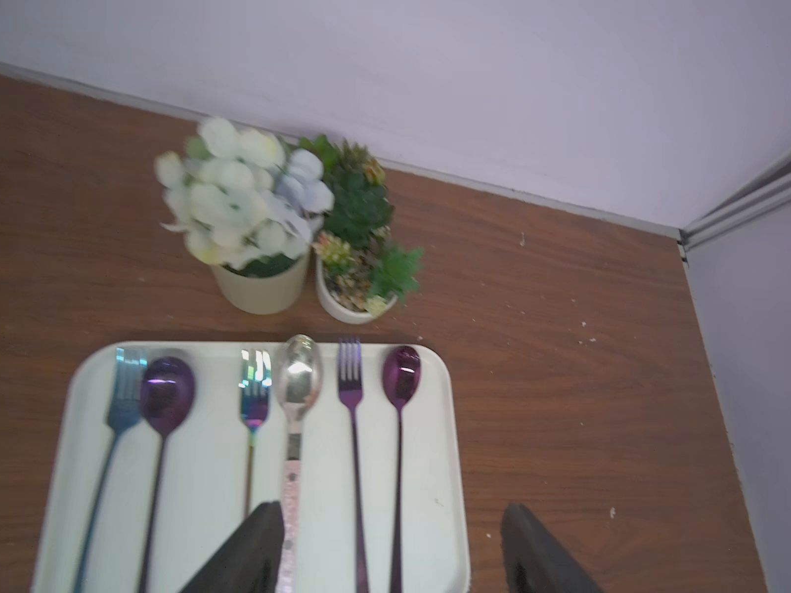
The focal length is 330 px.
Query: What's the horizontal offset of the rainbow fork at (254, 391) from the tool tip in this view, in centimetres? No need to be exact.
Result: left: 11 cm
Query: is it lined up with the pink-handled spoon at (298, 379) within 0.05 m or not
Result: no
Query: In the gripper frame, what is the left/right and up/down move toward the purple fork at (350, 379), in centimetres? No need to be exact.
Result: left: 3 cm, down: 10 cm
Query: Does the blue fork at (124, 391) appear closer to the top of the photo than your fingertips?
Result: yes
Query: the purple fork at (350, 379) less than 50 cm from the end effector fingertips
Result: yes
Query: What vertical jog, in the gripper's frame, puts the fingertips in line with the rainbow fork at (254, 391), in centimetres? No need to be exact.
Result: down: 9 cm
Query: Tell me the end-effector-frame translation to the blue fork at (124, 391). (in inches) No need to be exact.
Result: left: 8 in, down: 3 in, forward: 6 in
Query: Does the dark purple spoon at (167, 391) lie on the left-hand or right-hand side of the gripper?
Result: left
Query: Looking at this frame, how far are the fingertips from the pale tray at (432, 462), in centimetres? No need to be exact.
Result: 24 cm
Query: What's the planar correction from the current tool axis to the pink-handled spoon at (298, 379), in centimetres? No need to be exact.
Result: left: 8 cm, down: 8 cm
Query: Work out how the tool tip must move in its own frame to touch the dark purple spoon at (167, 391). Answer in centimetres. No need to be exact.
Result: left: 17 cm, down: 7 cm, forward: 14 cm
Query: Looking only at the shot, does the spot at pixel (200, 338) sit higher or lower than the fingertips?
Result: higher
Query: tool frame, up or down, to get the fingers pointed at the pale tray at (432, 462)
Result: down
